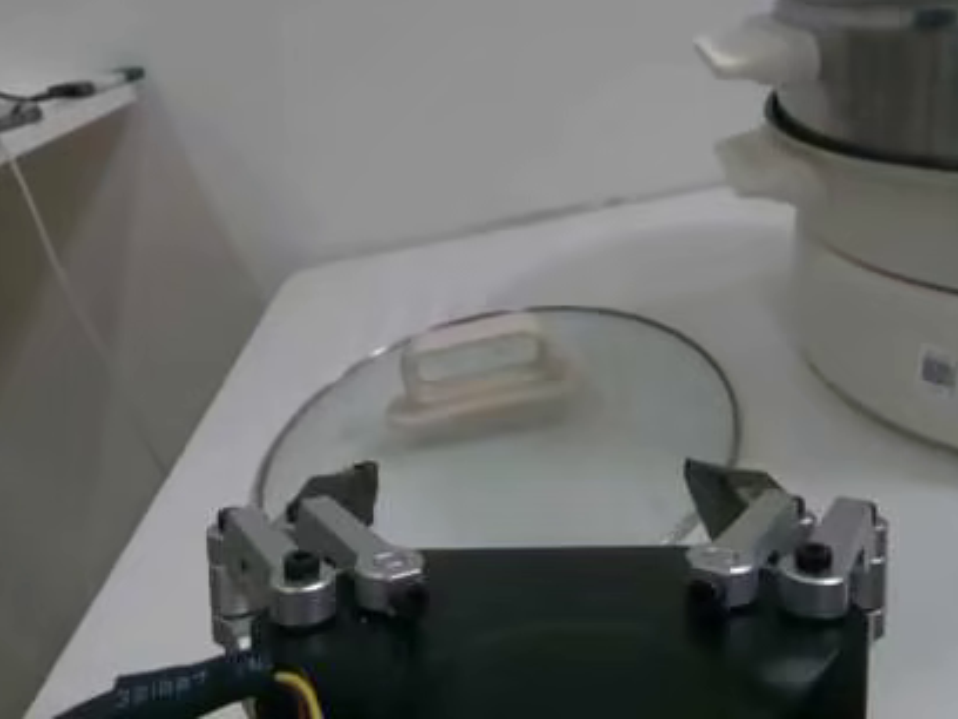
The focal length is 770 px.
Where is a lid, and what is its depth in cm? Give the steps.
Pixel: (529, 417)
Endpoints: (285, 427), (738, 427)
Size in pixels = 738 - 285 = 453 px
Real size: about 28.6 cm
Distance = focal length * real size / size in pixels = 770 * 28.6 / 453 = 48.6 cm
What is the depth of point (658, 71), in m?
0.70
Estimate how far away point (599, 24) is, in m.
0.69
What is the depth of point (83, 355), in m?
0.84
